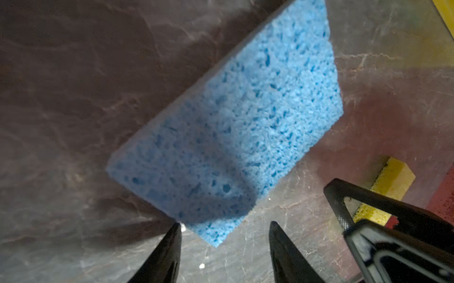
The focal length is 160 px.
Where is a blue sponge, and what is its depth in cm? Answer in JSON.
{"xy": [210, 155], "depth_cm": 7.6}
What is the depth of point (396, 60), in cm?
14.6
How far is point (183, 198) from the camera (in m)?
0.077
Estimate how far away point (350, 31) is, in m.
0.110
